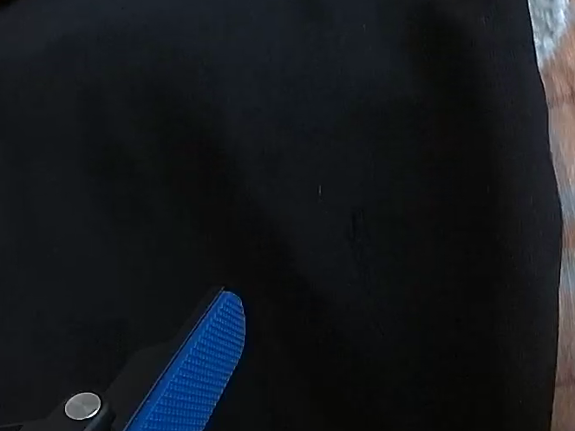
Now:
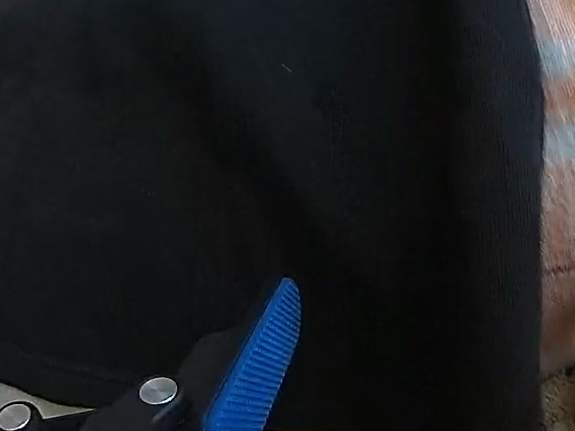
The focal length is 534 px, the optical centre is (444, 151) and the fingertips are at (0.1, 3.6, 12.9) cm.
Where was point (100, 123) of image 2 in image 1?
[104, 210]
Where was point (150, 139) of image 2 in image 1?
[161, 237]
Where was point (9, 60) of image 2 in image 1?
[0, 116]
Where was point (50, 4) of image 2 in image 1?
[49, 65]
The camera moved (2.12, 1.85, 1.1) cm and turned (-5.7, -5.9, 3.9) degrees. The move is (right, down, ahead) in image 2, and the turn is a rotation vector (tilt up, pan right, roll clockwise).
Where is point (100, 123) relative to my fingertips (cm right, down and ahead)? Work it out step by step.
In image 1: (104, 210)
Lens distortion: too large to triangulate
Depth ≈ 14.8 cm
Right of the camera ≈ -11.3 cm
Down from the camera ≈ -0.9 cm
From the fingertips = (right, down, depth) - fingertips = (-11.3, -0.9, 14.8) - (0.1, 3.6, 12.9) = (-11.4, -4.5, 1.9) cm
Between the fingers? no
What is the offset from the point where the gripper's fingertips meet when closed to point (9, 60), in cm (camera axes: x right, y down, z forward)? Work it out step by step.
In image 1: (0, 116)
Lens distortion: too large to triangulate
Depth ≈ 17.7 cm
Right of the camera ≈ -19.4 cm
Down from the camera ≈ -4.1 cm
From the fingertips = (right, down, depth) - fingertips = (-19.4, -4.1, 17.7) - (0.1, 3.6, 12.9) = (-19.5, -7.7, 4.8) cm
Between the fingers? no
